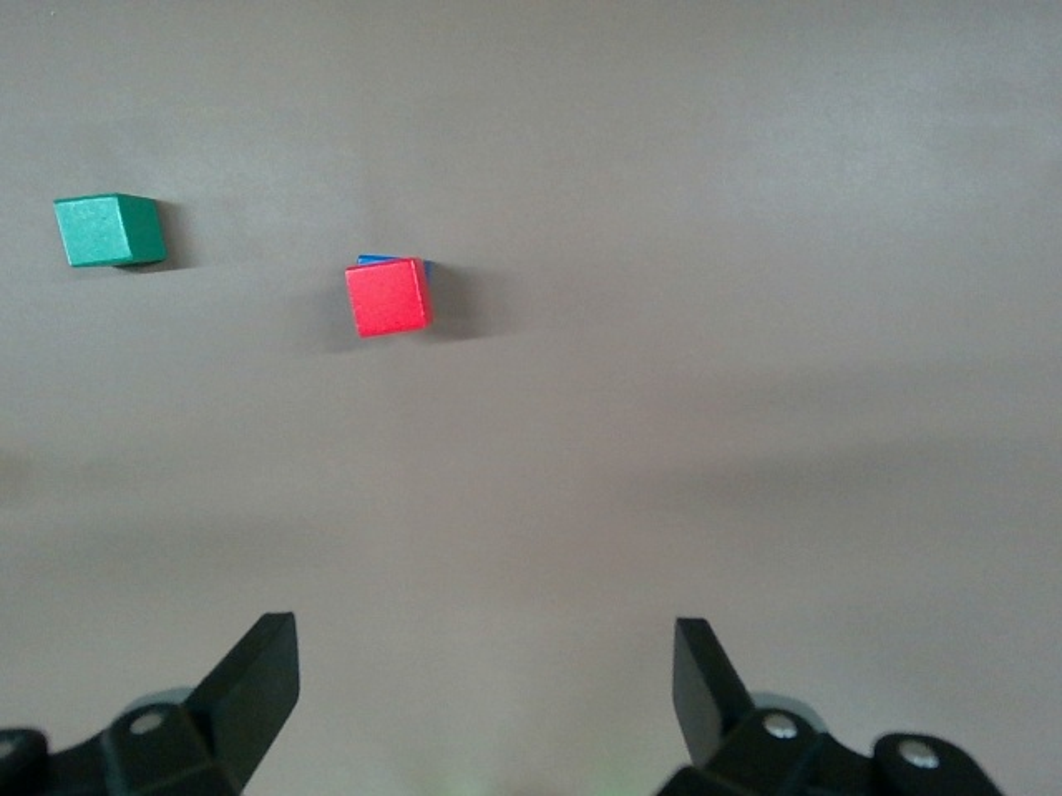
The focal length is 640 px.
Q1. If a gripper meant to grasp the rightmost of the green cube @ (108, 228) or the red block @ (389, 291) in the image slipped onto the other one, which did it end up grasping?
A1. The green cube.

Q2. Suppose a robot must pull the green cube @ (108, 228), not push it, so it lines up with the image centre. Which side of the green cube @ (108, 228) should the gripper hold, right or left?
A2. Right.

